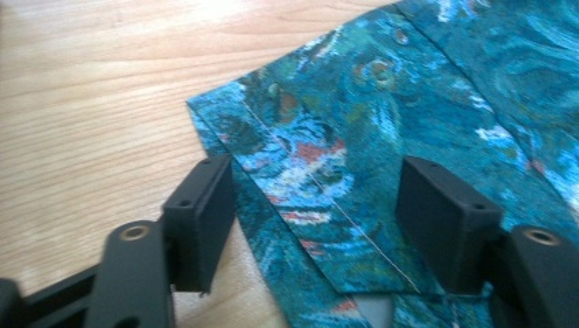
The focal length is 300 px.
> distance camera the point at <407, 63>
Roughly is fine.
14 centimeters
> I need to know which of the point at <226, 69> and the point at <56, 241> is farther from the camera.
The point at <226, 69>
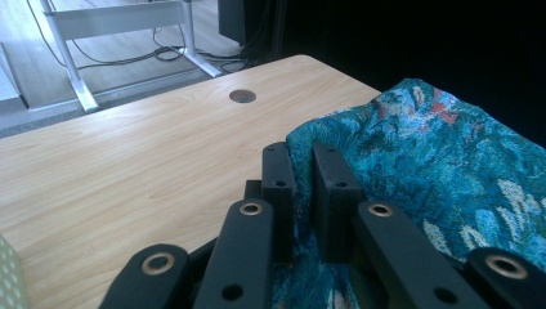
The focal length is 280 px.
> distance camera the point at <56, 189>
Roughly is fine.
32 centimeters
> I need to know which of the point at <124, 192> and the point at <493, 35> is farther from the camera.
The point at <493, 35>
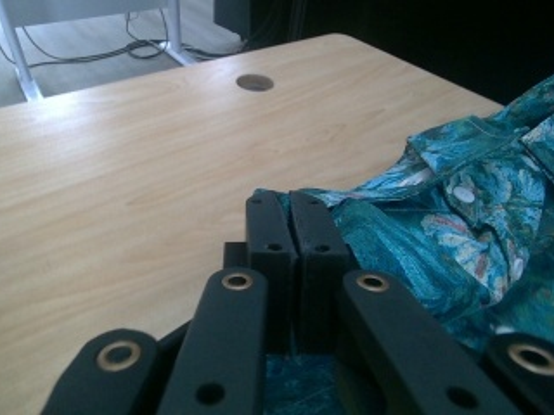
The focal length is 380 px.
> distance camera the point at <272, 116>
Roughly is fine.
43 centimeters
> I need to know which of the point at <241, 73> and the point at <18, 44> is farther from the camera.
The point at <18, 44>
